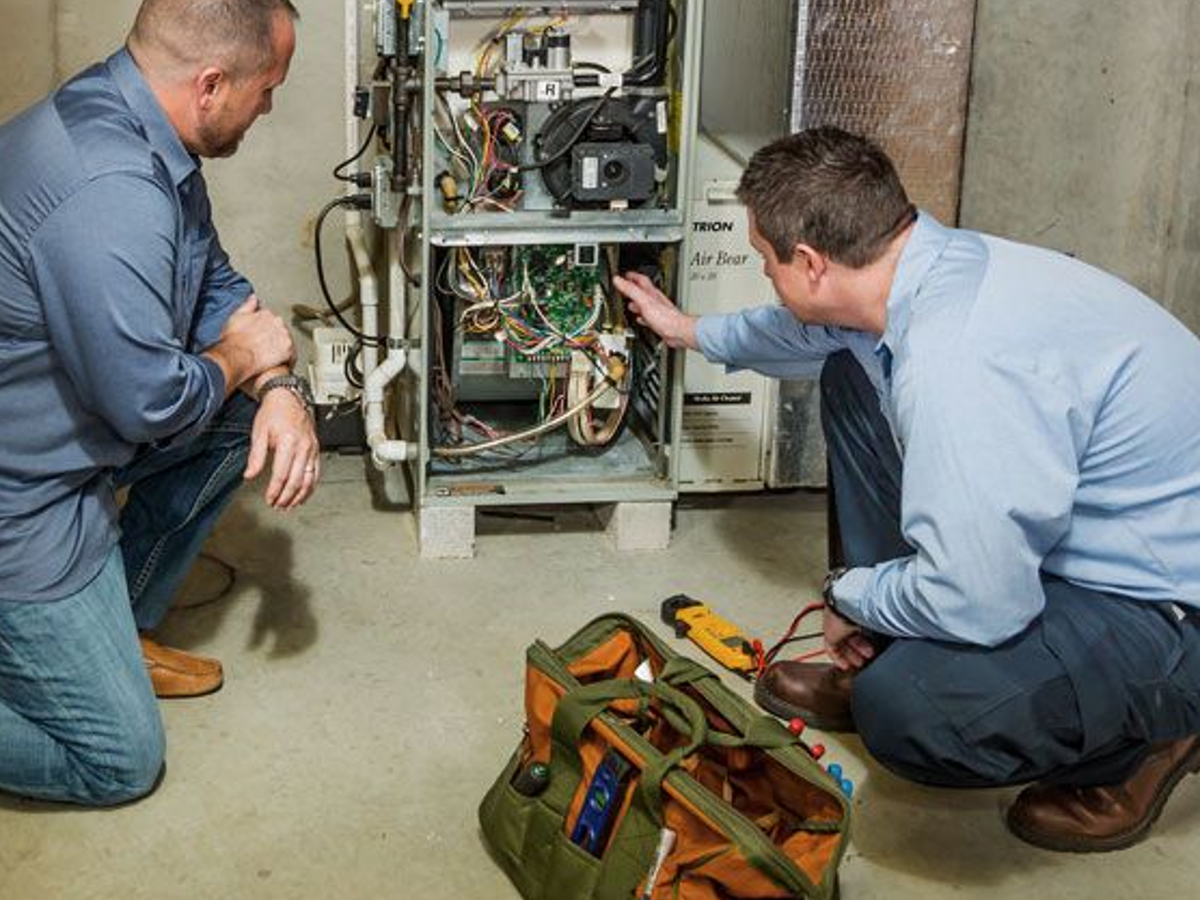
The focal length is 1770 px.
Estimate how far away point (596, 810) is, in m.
2.25
